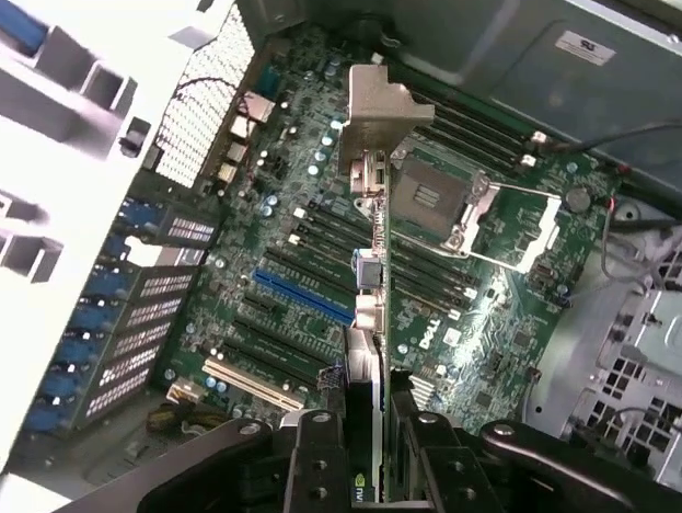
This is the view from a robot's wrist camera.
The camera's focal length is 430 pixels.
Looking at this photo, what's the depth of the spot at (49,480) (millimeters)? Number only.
214
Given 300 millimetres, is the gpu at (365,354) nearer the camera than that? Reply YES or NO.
YES
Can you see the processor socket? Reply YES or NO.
YES
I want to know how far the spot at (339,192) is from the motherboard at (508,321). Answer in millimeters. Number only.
174
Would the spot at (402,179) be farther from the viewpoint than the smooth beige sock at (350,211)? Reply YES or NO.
no smooth beige sock visible
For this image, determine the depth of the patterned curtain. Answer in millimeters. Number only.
no patterned curtain in view
